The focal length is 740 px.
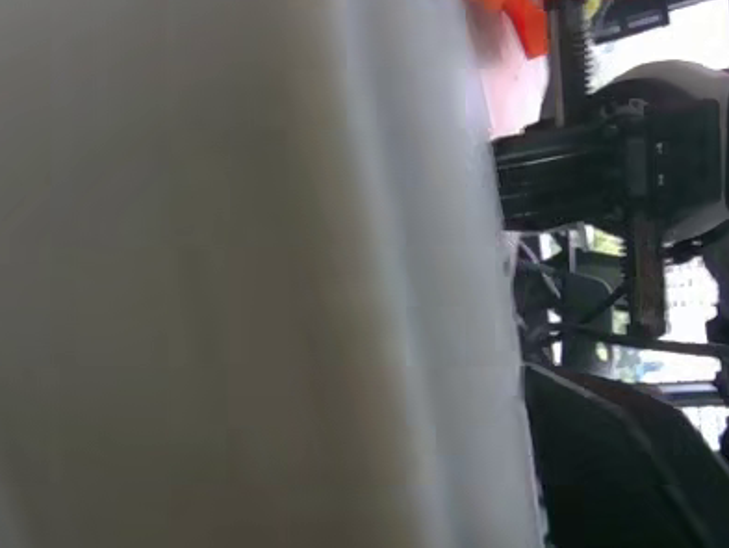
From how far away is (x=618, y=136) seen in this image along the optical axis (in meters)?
0.243

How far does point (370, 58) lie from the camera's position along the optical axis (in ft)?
0.194

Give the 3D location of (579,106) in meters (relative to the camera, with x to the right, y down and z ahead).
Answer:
(0.072, -0.056, 0.261)

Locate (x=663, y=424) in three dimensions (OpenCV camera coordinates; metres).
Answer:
(0.029, 0.015, 0.073)

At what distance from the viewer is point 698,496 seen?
65mm

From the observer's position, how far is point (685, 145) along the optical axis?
0.234 m

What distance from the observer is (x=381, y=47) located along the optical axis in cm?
6.1

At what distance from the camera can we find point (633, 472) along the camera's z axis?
70 millimetres

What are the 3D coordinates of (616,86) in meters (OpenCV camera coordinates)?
(0.084, -0.063, 0.262)

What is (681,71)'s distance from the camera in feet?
0.823

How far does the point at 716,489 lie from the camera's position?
0.066m

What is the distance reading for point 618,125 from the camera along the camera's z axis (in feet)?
0.801

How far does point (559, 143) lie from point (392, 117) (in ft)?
0.652
